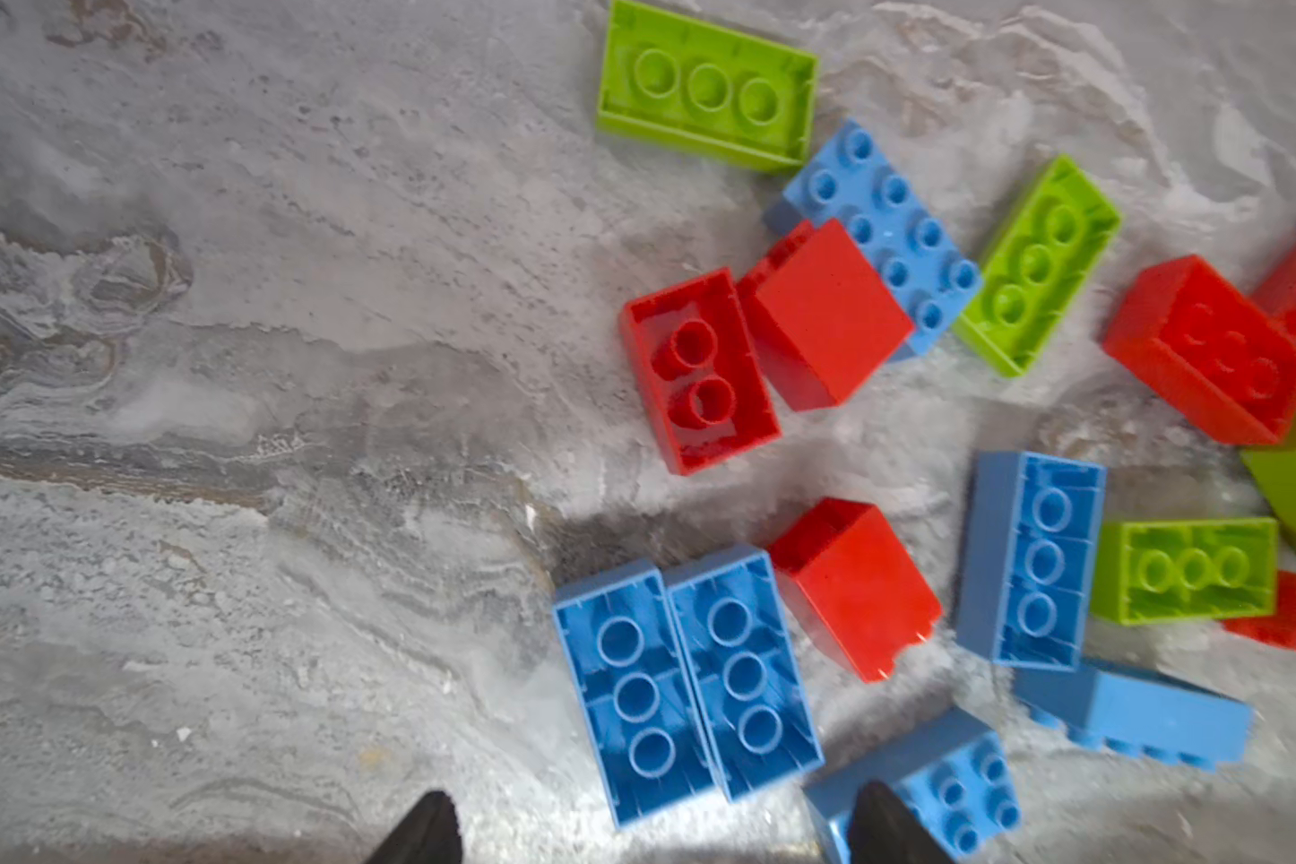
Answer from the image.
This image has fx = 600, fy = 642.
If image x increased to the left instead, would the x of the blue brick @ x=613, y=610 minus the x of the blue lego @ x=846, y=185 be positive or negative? Positive.
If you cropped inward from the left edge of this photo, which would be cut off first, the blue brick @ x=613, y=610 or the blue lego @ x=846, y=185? The blue brick.
